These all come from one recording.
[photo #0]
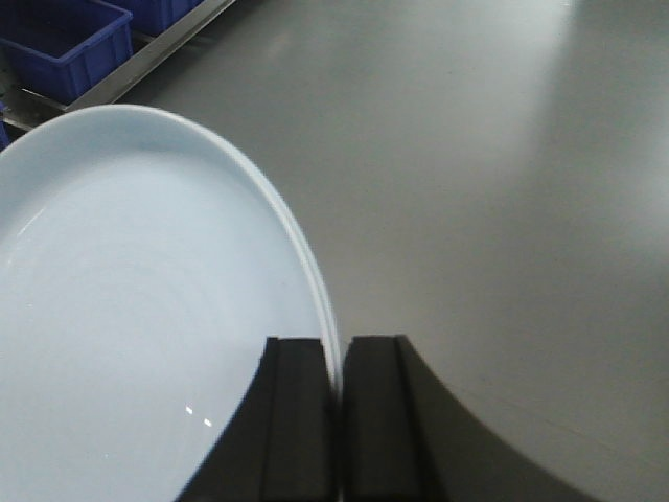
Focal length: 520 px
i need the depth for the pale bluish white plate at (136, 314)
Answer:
About 164 mm.
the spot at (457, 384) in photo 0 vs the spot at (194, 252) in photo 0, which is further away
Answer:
The spot at (457, 384) in photo 0.
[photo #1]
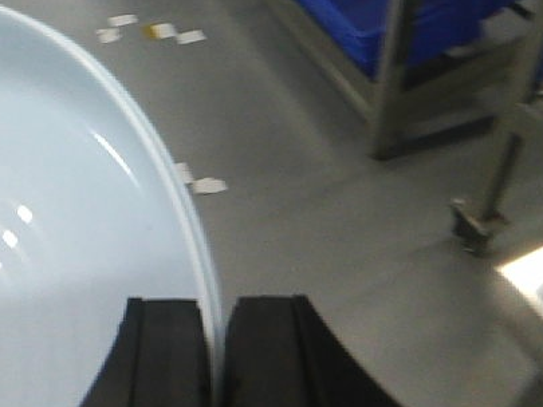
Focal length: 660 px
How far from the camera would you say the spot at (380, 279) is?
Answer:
About 1336 mm.
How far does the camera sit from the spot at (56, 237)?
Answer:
About 160 mm.
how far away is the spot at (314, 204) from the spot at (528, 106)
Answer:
About 488 mm.
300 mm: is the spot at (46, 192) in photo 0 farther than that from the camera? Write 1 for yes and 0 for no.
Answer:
0
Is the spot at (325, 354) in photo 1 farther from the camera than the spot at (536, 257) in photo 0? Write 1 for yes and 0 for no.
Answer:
0
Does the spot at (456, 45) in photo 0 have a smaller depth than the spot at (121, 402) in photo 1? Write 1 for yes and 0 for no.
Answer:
0
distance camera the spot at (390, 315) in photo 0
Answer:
About 1270 mm.
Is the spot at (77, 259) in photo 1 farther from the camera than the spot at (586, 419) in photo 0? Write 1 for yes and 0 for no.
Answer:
0
